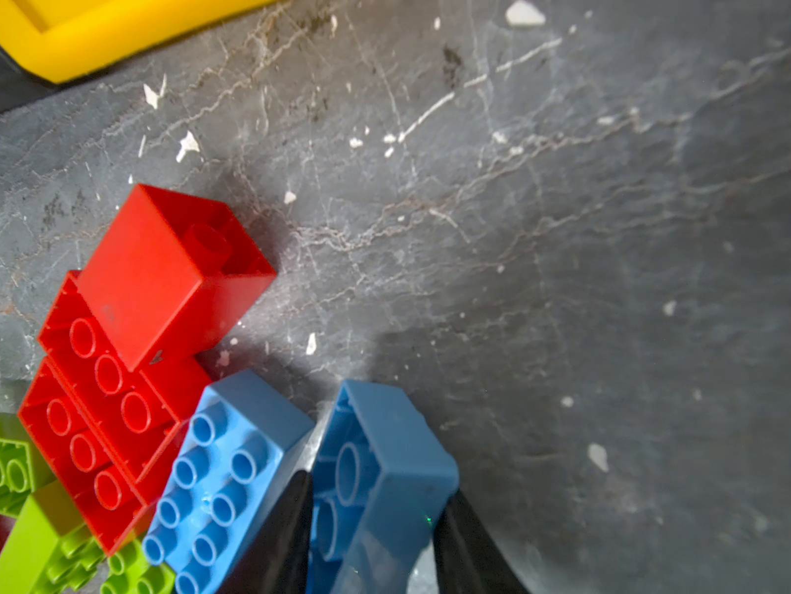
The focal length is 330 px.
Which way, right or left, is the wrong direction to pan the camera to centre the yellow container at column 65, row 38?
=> right
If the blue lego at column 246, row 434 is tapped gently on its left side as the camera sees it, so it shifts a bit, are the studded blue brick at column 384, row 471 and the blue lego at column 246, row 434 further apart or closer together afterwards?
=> closer together
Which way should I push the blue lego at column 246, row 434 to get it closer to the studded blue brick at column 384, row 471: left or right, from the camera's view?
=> right
